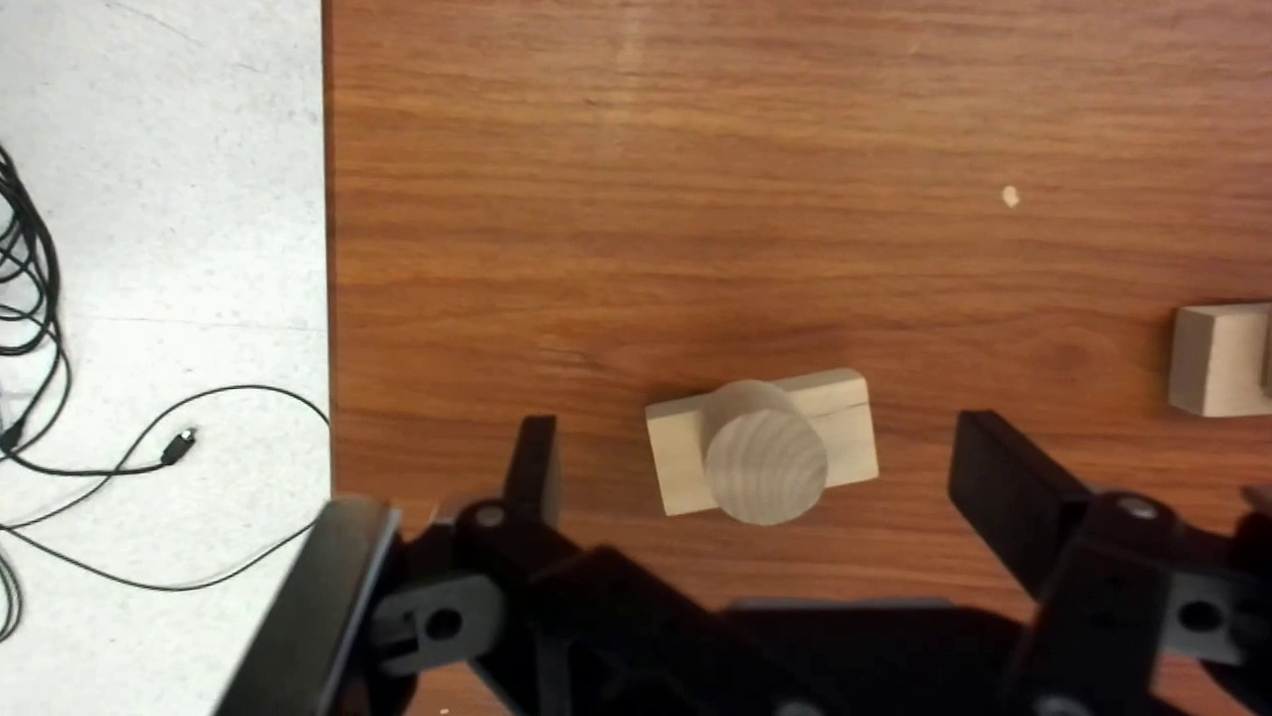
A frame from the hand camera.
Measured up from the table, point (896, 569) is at 0mm.
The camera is 216mm above the table.
